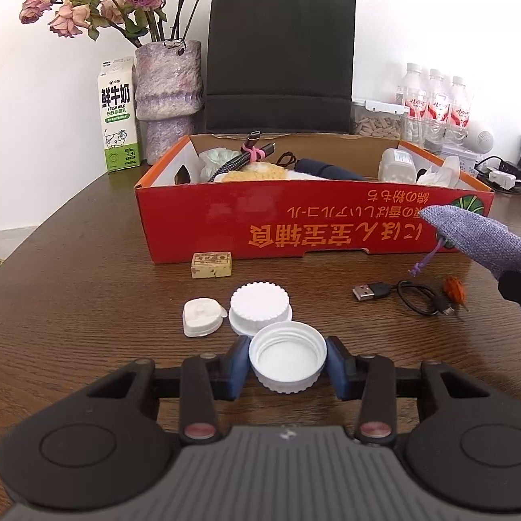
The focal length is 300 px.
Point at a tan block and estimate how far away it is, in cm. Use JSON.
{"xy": [211, 264], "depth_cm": 22.6}
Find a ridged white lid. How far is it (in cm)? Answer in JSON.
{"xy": [259, 306], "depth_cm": 18.3}
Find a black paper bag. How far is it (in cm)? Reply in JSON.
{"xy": [279, 64], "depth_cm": 42.5}
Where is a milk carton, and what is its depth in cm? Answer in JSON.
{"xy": [117, 117], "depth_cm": 45.2}
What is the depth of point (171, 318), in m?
0.193
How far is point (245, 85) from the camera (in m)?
0.442
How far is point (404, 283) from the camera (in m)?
0.226
